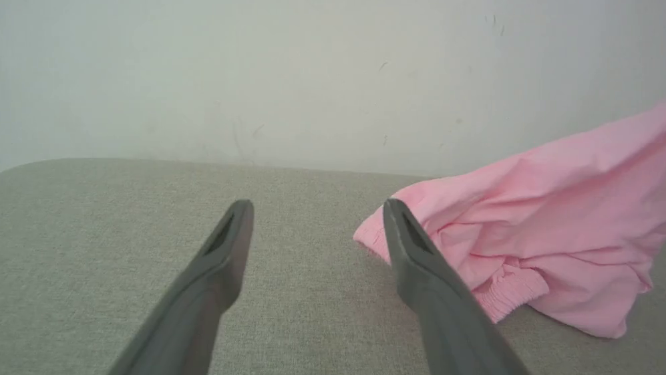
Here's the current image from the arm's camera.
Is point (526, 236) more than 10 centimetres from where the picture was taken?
Yes.
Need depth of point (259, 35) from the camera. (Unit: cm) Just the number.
50.1
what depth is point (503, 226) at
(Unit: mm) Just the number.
213
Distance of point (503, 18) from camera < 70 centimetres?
Yes.
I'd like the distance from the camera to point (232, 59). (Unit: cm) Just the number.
51.6
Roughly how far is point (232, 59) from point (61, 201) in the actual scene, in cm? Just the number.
31.2
